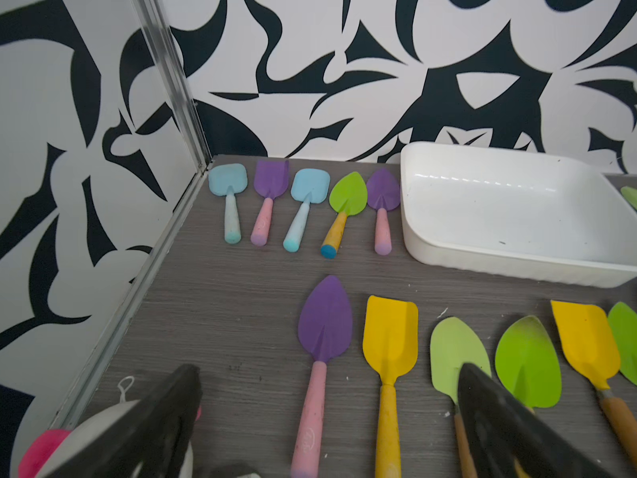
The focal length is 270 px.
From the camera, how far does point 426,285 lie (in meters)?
0.404

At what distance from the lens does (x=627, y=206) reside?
0.409 meters

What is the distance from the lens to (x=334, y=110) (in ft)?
1.814

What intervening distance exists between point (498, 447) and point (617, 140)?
2.694 ft

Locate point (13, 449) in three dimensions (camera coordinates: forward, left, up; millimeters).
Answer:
(304, 332, -215)

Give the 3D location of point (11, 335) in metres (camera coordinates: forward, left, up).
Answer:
(0.303, 0.338, -0.099)

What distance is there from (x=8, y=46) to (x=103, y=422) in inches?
14.10

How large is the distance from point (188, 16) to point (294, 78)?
201 mm

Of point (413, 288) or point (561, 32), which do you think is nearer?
point (413, 288)

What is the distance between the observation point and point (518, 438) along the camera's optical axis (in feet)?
0.219

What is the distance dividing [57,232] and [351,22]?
52.7 cm

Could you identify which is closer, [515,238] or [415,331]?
[415,331]

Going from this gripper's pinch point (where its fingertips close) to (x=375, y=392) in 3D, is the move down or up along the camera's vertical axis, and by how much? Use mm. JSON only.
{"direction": "down", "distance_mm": 119}

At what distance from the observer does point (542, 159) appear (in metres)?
0.493

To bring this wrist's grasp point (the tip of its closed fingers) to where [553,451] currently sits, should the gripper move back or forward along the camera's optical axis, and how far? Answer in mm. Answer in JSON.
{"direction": "back", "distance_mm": 37}

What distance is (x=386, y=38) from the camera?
46.2 cm

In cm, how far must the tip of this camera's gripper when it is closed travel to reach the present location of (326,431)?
24.2

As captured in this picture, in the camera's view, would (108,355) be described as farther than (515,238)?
No

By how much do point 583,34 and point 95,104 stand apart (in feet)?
2.588

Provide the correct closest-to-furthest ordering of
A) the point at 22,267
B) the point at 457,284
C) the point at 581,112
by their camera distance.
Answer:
the point at 22,267, the point at 457,284, the point at 581,112

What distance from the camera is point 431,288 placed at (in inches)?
15.76

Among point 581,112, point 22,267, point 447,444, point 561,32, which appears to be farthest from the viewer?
point 581,112

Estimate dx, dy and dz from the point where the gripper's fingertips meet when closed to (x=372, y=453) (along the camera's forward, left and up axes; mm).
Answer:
(184, -54, -159)

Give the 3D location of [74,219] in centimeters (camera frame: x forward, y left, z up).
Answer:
(36.4, 32.9, 2.5)

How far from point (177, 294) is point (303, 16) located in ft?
1.535

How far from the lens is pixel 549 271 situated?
14.53 inches

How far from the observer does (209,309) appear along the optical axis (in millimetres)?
377
